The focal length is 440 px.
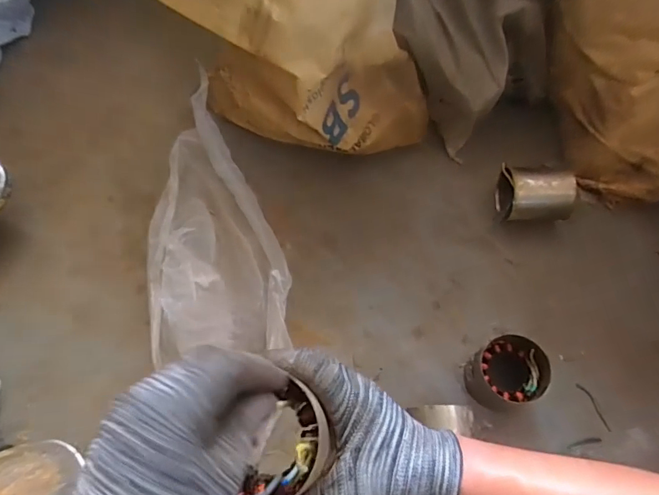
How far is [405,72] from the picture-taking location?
2.515 feet

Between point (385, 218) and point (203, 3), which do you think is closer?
point (203, 3)

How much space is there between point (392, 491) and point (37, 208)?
833mm

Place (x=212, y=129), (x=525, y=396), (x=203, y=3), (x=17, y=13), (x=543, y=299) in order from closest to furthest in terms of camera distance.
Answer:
(x=203, y=3)
(x=525, y=396)
(x=543, y=299)
(x=212, y=129)
(x=17, y=13)

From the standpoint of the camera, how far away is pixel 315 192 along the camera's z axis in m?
0.859

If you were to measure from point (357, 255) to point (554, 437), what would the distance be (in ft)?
1.355

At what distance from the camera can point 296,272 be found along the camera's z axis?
0.788m

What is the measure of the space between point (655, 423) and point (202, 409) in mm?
708

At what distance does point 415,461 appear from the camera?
32.8 cm

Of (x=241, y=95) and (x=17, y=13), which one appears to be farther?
(x=17, y=13)

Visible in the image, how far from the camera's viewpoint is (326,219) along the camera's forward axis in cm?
83.5

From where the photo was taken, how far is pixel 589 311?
0.710 metres

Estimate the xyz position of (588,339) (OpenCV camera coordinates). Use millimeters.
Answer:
(408, 145, 697)

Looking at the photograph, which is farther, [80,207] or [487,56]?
[80,207]

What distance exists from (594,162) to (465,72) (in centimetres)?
28.3

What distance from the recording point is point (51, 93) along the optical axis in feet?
3.156

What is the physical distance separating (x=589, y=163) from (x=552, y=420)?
451 millimetres

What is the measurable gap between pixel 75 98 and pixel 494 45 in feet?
2.777

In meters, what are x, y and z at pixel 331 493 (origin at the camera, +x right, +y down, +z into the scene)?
(0.002, 0.175, 0.314)

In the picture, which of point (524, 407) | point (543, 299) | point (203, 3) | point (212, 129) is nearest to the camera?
point (203, 3)

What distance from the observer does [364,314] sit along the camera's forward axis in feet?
2.410

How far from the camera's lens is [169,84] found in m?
0.947

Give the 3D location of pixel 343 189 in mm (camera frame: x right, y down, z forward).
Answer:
(27, -111, 850)
